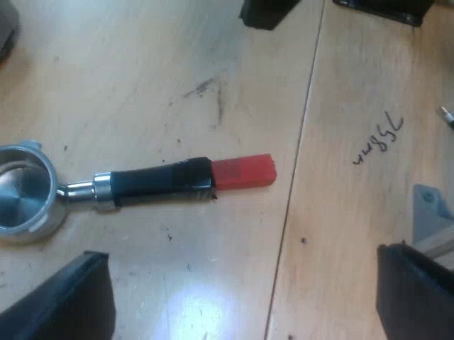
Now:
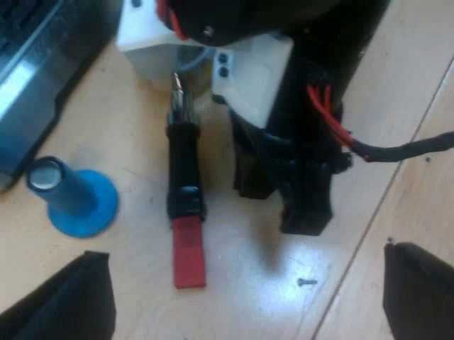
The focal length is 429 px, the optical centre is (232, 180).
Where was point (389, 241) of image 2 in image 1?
[290, 338]
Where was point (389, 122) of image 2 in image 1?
[258, 210]
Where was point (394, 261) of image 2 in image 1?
on the gripper
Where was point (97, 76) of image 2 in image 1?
out of view
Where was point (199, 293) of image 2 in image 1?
out of view
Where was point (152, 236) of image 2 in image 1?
out of view
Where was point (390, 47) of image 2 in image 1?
[239, 133]
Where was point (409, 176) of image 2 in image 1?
[290, 261]
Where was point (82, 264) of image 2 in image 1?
on the gripper
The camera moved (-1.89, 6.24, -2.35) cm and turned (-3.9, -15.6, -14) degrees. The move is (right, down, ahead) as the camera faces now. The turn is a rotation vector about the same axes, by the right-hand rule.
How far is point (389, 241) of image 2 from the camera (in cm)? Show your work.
Match in image 1: (290, 338)
Lens distortion: small
Without the rotation = (290, 338) rotated by (3.9, 15.6, 14) degrees = (373, 339)
Parallax in y = 339 - 241 = 98 px
Pixels from centre = 339 - 180 = 159 px
Depth = (focal length * move down - pixels from centre * move ahead) / parallax = (429 * 6.24 - 159 * (-2.35)) / 98 = (2676.96 - (-373.65)) / 98 = 3050.61 / 98 = 31.1 cm
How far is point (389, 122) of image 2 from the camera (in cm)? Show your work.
Match in image 1: (258, 210)
Lens distortion: small
Without the rotation = (258, 210) rotated by (3.9, 15.6, 14) degrees = (374, 202)
Parallax in y = 202 - 122 = 80 px
Pixels from centre = 202 - 180 = 22 px
Depth = (focal length * move down - pixels from centre * move ahead) / parallax = (429 * 6.24 - 22 * (-2.35)) / 80 = (2676.96 - (-51.7)) / 80 = 2728.66 / 80 = 34.1 cm
